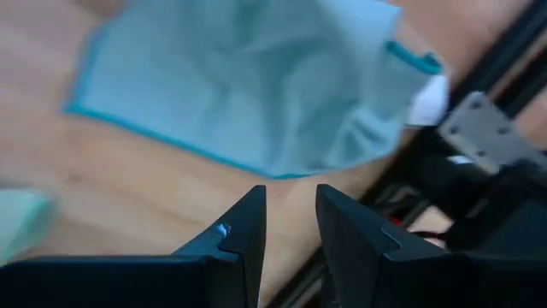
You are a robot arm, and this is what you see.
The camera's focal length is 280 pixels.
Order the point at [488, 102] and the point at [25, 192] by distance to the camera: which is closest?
the point at [25, 192]

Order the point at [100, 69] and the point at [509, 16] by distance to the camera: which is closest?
the point at [100, 69]

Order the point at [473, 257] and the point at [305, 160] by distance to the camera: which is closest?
the point at [473, 257]

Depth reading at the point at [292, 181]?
29.2 centimeters

